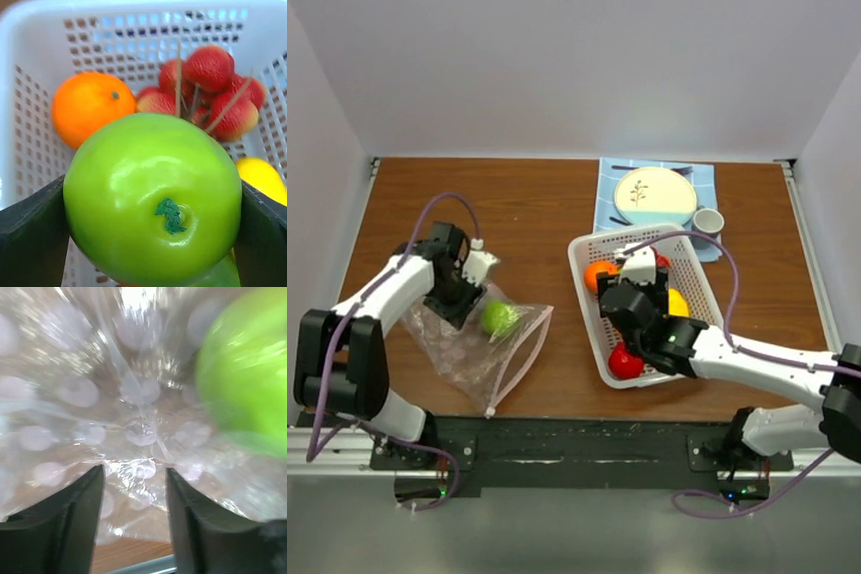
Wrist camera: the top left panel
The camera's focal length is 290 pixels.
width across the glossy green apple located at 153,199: 69mm.
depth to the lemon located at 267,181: 237mm.
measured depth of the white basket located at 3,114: 196mm.
